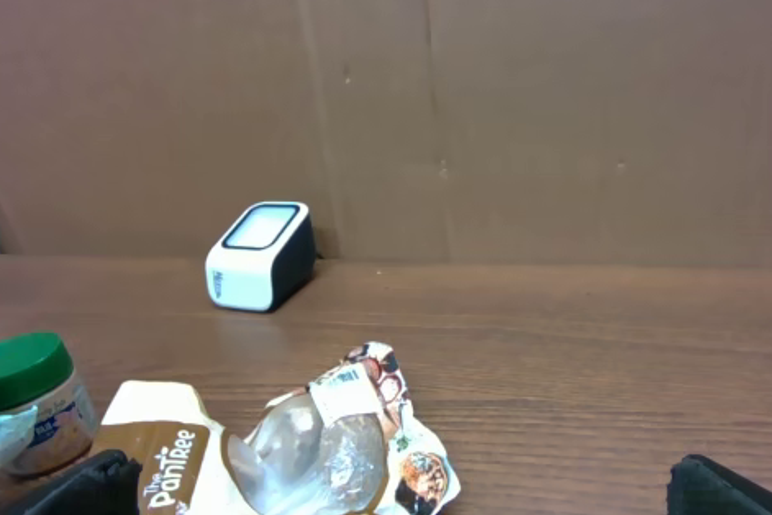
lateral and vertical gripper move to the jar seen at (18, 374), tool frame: 26.6 centimeters to the left / 12.9 centimeters down
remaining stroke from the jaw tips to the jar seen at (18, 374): 22.0 centimeters
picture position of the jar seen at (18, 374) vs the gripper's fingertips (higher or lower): higher
